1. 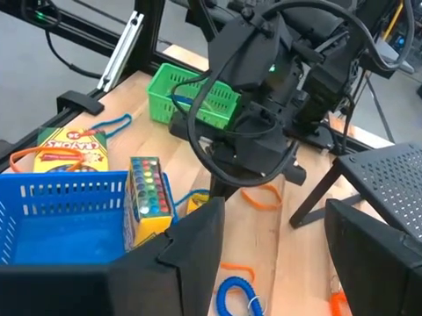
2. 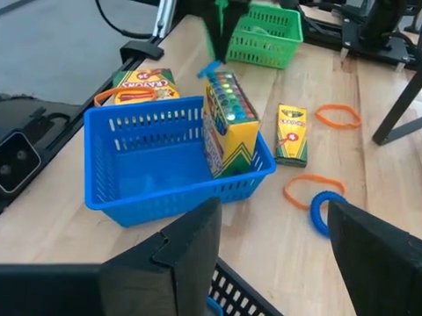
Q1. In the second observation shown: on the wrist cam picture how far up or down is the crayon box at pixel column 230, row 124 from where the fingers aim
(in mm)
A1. 4 millimetres up

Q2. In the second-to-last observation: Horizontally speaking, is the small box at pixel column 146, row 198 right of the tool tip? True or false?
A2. false

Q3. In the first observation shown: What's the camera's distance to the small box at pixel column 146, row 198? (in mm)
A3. 244 millimetres

